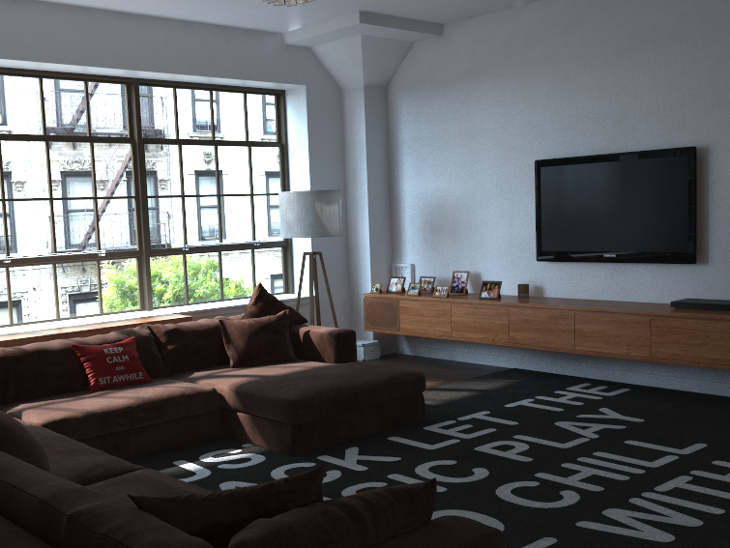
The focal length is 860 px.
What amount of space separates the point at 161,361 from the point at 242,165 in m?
2.64

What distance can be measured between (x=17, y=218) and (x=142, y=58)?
1.59 metres

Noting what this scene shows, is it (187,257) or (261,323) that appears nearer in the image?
(261,323)

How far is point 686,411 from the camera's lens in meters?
5.64

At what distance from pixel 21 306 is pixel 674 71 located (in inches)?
201

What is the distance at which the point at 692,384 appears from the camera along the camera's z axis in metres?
6.23

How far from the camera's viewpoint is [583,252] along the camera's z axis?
6715 millimetres

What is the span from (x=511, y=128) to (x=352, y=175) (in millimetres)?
1686

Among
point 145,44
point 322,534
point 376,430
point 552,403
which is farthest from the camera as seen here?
point 145,44

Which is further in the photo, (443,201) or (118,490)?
(443,201)

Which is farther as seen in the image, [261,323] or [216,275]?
[216,275]

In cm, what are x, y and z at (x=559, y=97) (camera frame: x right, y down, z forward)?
(153, -139, 686)

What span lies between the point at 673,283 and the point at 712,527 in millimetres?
2950

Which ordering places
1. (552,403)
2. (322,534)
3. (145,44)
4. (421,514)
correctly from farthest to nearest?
(145,44)
(552,403)
(421,514)
(322,534)

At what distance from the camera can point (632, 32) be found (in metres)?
6.38

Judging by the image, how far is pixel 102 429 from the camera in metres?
4.74

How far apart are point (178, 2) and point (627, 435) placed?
4.38 meters

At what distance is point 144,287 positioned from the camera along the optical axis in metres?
7.17

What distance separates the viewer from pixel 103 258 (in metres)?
6.90

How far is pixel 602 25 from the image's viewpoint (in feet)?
21.5

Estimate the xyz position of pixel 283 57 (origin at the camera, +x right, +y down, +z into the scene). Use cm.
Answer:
(-73, -194, 771)

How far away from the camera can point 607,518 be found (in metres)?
3.76

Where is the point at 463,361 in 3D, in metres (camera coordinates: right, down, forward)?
(0.89, 0.79, 7.75)
